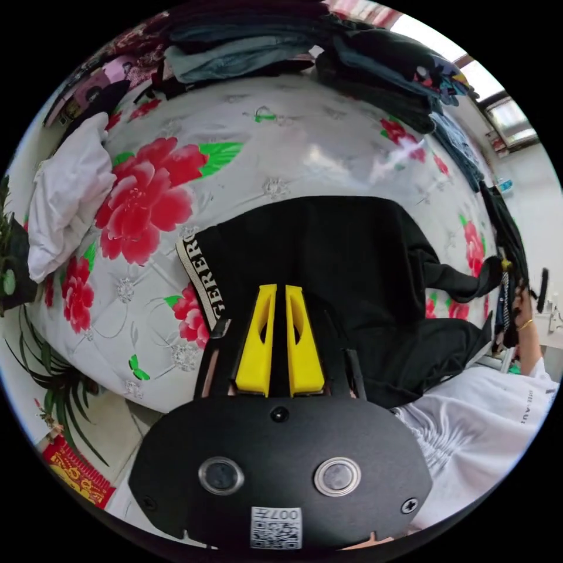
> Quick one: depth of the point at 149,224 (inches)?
Approximately 7.2 in.
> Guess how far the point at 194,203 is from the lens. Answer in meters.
Looks like 0.194 m.
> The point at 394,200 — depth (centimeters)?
I'd estimate 24.9 cm.
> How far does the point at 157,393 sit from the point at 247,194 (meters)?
Roughly 0.330 m.
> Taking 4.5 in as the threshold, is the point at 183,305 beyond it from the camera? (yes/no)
Yes
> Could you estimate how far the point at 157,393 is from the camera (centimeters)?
Looks like 17.8 cm.
